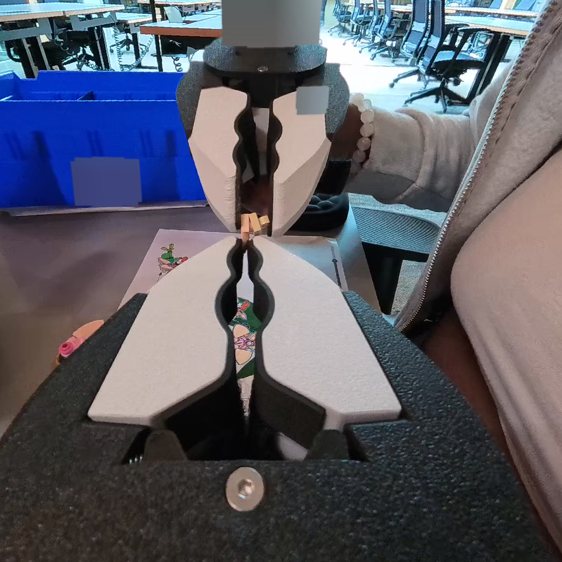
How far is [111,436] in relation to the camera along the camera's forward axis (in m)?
0.06

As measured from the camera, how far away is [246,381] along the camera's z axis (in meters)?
0.20

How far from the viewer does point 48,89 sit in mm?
390

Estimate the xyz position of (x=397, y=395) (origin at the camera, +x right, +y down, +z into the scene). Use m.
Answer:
(0.023, 0.023, 0.072)

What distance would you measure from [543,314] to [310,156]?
13.2cm

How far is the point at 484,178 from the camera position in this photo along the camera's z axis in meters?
0.19

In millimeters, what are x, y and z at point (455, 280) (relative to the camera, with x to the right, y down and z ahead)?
(109, -2, 224)

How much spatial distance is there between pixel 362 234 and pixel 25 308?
14.67 inches

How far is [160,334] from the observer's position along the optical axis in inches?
3.15

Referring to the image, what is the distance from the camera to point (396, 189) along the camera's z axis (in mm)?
314

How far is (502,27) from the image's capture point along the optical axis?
267.7 cm

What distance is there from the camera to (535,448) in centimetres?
17.4

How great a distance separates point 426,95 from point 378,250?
374.3cm

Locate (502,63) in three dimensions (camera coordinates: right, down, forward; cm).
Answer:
(207.8, -208.7, 325.6)

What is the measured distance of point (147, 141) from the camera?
0.29m

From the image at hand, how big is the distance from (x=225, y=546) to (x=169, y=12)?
209.7cm

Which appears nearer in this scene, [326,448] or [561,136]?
[326,448]

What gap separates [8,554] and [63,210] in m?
0.36

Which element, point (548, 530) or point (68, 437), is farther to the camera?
point (548, 530)

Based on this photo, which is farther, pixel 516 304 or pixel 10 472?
pixel 516 304

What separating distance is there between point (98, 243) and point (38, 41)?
10.965ft
